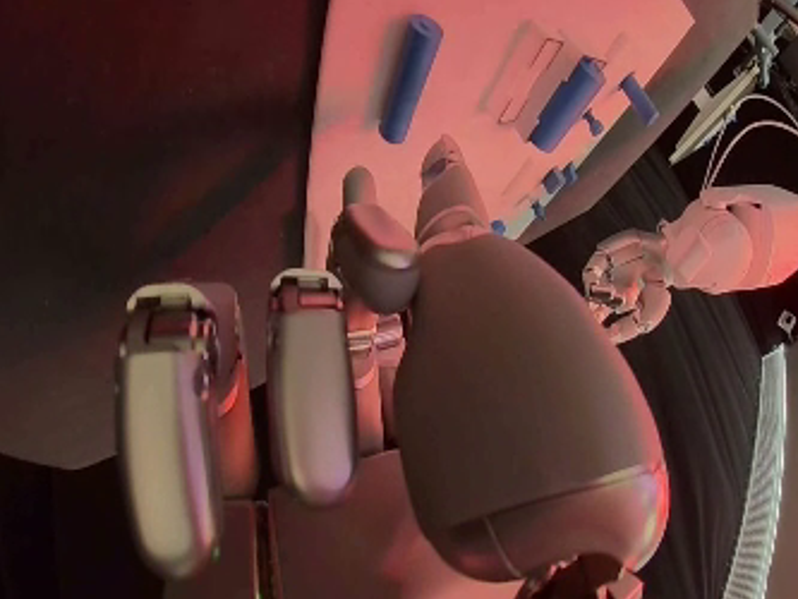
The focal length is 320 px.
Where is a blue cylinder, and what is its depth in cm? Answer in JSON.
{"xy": [422, 37], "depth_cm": 11.0}
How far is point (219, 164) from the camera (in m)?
0.117
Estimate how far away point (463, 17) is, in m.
0.128
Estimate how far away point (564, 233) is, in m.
1.166
